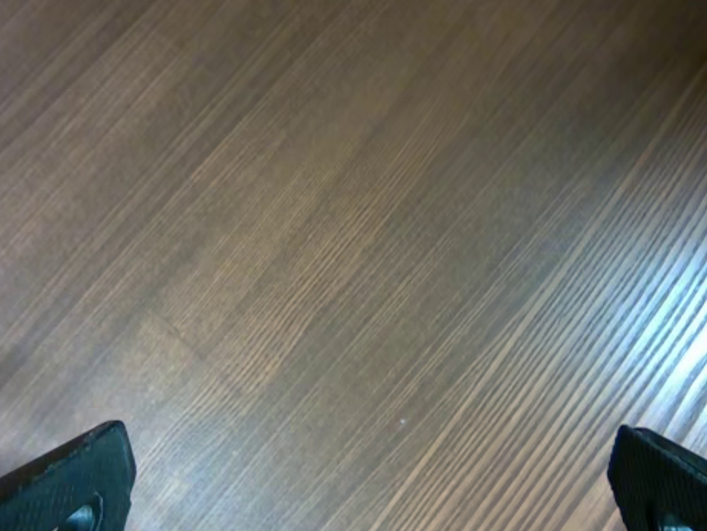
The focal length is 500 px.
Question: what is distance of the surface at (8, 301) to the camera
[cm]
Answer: 38.2

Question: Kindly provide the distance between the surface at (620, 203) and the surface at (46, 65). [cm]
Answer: 45.8

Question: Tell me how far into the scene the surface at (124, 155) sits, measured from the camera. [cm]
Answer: 39.1

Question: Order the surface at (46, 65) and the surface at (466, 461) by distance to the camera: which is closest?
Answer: surface at (466, 461)

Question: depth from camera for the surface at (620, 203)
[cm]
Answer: 36.0

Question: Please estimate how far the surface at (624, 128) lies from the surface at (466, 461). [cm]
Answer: 27.5

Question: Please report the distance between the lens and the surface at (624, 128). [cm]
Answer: 36.7

